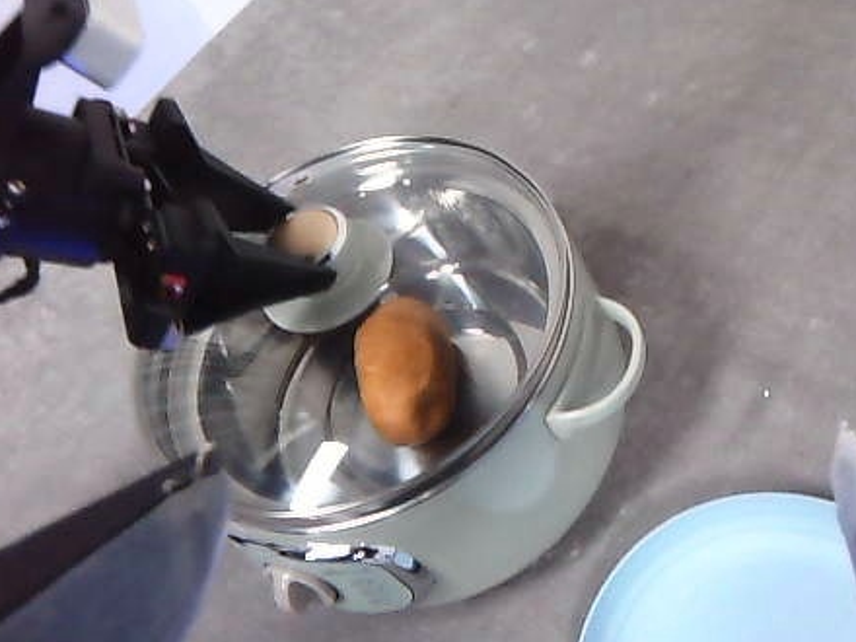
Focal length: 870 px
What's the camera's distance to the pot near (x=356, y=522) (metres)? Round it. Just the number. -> 0.40
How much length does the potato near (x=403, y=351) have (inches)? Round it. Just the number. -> 3
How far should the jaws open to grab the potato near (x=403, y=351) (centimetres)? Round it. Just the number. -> 6
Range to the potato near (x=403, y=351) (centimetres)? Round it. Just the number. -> 48
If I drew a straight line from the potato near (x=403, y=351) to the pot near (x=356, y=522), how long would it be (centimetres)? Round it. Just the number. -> 11
